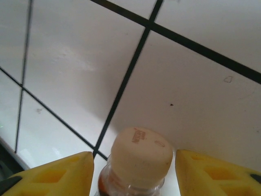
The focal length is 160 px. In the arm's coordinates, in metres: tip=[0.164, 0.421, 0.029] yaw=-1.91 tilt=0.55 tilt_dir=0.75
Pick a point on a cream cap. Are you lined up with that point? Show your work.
Cream cap: pixel (140, 157)
Where the gripper would land: (134, 159)
Offset right in the image ≈ 0.011 m
Offset up in the image ≈ 0.011 m
Image right, in the arm's axes = (cos(yaw), sin(yaw)) = (cos(-1.91), sin(-1.91)) = (-0.333, -0.943)
Image up, in the arm's axes = (-sin(yaw), cos(yaw)) = (0.943, -0.333)
Move = offset right × image right + offset up × image up = 0.011 × (-0.333, -0.943) + 0.011 × (0.943, -0.333) = (0.007, -0.014) m
Goal = tip + move = (0.164, 0.421) + (0.007, -0.014) = (0.171, 0.407) m
Length of the move = √(0.007² + (-0.014)²) = 0.016 m
Lined up (within 0.02 m)? 0.016 < 0.02, so yes
